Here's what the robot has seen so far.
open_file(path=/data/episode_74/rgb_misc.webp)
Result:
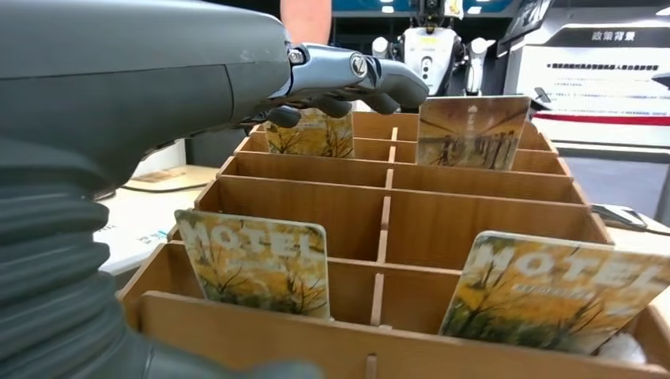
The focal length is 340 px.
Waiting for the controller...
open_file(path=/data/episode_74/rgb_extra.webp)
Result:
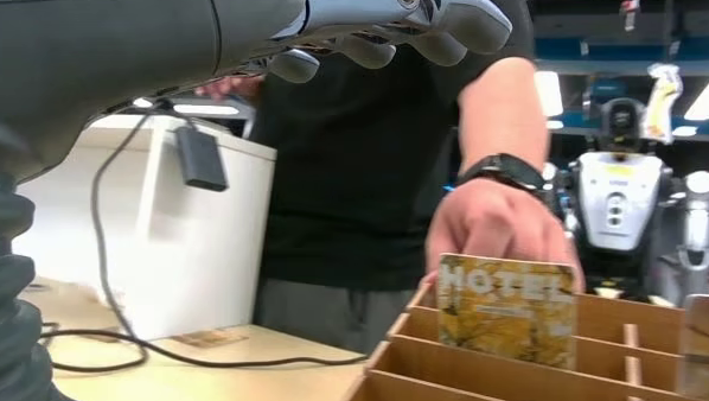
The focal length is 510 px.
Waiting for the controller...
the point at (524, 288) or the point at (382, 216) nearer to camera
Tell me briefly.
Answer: Should be the point at (524, 288).
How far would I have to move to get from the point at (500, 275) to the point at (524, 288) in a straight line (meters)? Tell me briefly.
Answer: About 0.01 m apart.
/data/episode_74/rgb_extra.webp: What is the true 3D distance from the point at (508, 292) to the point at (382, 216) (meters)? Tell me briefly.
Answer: About 0.47 m, straight-line.
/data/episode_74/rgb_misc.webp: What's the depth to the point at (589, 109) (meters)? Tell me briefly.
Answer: Roughly 2.39 m.
